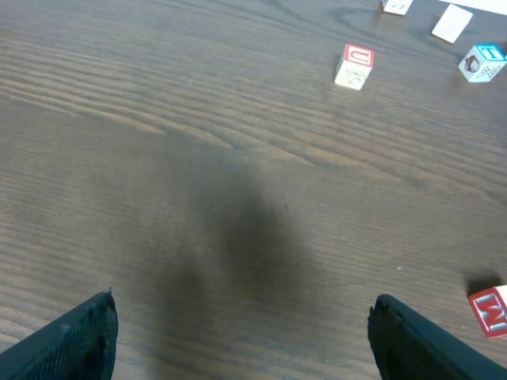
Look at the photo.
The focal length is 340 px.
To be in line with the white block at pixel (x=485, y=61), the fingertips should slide 0.268 meters right.
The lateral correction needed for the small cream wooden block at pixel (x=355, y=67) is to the right.
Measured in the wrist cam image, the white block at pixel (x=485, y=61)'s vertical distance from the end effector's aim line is 0.034 meters up.
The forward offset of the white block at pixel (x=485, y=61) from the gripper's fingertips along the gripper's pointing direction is 0.332 meters.
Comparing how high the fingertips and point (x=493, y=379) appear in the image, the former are higher.
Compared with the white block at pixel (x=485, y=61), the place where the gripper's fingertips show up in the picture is lower.
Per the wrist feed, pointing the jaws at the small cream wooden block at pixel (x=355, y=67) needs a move up.
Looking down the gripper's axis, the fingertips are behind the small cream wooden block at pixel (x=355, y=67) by 0.296 meters.
